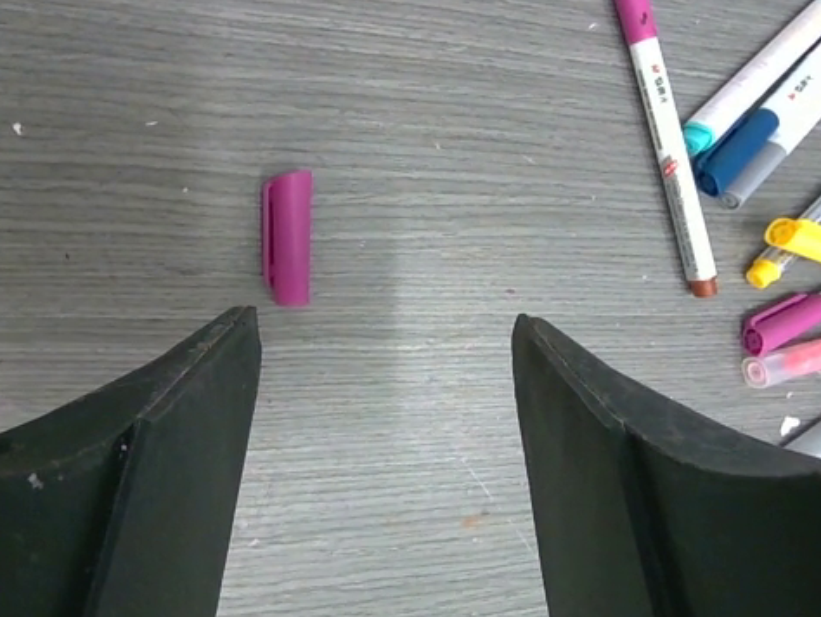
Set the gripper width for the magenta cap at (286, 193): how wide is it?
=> Approximately 15 mm
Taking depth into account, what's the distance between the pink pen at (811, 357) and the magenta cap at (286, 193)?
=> Approximately 221 mm
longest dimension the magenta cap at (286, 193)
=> Approximately 41 mm
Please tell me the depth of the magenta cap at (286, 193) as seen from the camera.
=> Approximately 206 mm
